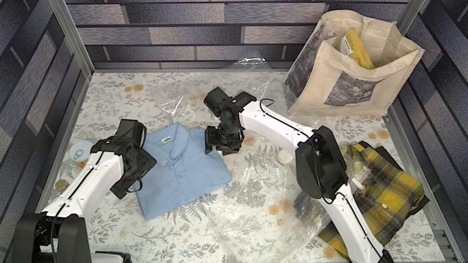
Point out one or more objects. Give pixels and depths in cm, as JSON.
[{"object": "yellow item in tote", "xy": [350, 45], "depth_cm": 99.1}, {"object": "beige canvas tote bag", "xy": [341, 63], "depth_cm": 89.1}]
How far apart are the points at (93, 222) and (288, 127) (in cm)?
61.9
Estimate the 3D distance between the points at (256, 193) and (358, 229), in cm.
33.1
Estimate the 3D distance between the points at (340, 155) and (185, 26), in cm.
72.4
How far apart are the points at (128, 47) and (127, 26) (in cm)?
10.3
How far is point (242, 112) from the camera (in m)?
0.716
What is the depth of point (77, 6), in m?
1.043
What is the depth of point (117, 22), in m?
1.093
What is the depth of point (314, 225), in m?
0.798
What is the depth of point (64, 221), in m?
0.434
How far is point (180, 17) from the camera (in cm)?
108.9
